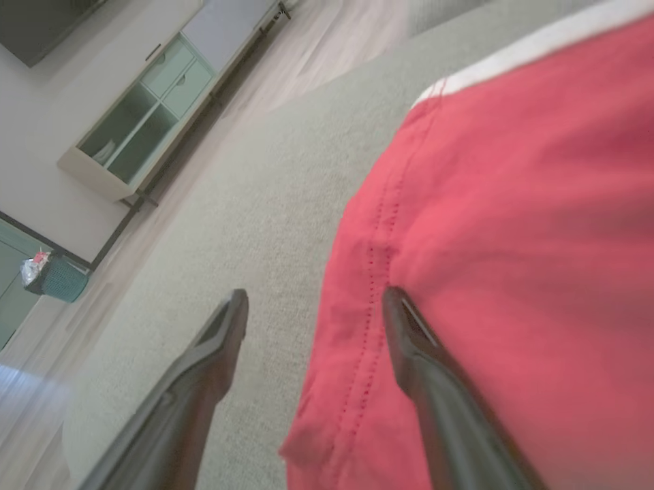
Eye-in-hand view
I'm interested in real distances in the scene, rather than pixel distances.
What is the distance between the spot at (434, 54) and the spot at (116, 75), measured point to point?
244.9 cm
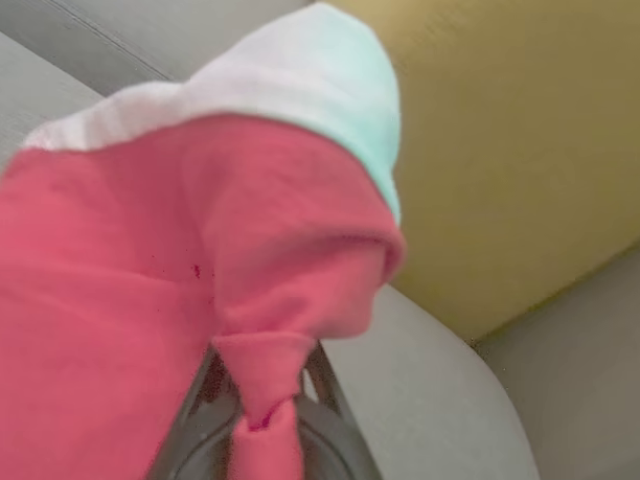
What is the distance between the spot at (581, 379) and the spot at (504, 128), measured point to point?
24.3 cm
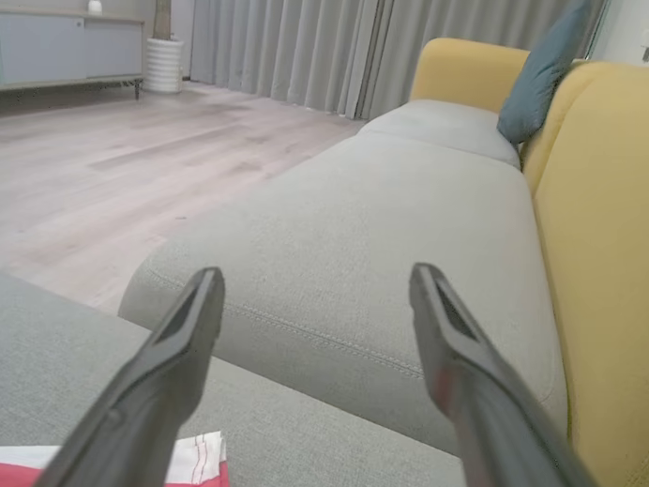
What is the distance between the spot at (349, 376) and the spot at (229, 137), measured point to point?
221.1 cm
